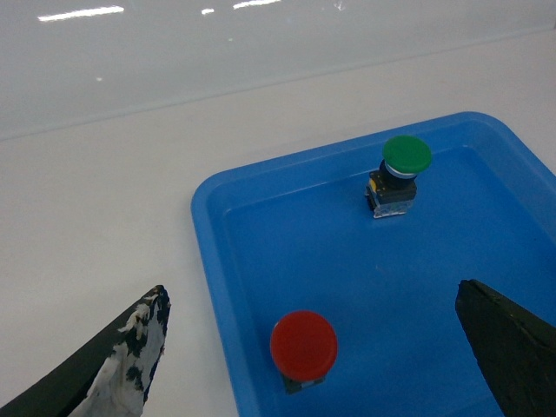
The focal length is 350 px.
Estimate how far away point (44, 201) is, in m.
0.344
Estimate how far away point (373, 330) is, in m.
0.278
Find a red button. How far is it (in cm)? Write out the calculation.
Location: (304, 342)
Opposite edges: (304, 311), (304, 380)
Size in pixels = 380 - 311 = 69 px
Real size: about 3.7 cm
Distance = focal length * real size / size in pixels = 350 * 3.7 / 69 = 18.8 cm
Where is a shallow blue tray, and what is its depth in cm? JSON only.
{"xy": [290, 236], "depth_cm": 32.1}
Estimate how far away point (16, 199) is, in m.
0.345
